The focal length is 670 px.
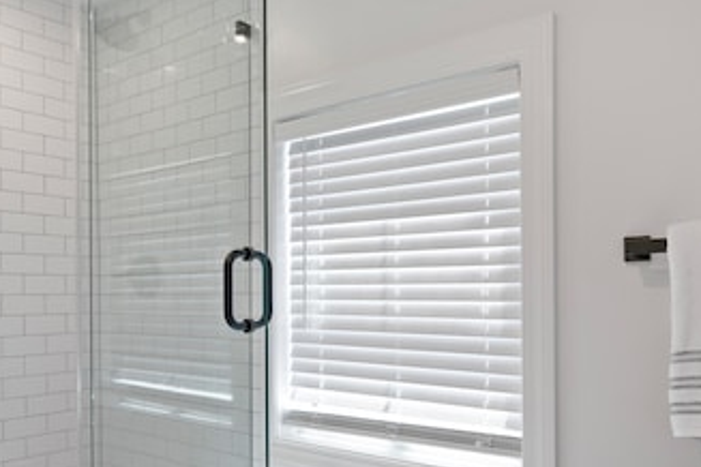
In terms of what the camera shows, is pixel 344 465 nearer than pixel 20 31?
Yes

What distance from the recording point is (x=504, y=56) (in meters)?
1.90

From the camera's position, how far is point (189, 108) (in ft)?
6.75

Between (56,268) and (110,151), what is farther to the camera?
(56,268)

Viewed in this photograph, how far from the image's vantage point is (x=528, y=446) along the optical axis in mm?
1768

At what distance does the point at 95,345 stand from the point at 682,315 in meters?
1.75

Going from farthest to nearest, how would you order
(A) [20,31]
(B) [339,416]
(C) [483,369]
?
(A) [20,31] > (B) [339,416] > (C) [483,369]

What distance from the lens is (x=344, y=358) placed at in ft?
7.60

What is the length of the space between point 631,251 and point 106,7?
1732 mm

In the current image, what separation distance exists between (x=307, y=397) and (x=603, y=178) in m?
1.32

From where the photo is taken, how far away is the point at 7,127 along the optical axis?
324 cm

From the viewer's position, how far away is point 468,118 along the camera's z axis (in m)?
2.04

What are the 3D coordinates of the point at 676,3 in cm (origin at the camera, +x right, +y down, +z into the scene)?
(81, -57, 163)

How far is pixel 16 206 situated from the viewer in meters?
3.23

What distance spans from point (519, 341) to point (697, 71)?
84cm

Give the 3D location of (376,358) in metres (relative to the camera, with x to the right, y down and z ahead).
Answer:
(0.09, 0.43, 2.22)

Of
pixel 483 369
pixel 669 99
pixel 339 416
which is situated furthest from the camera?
pixel 339 416

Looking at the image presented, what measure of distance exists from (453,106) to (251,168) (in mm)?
630

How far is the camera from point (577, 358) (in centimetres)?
171

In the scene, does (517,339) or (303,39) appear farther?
(303,39)

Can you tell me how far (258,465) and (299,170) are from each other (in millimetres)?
1062

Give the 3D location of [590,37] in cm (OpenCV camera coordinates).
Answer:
(64, -51, 176)

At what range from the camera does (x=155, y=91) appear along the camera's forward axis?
213 centimetres
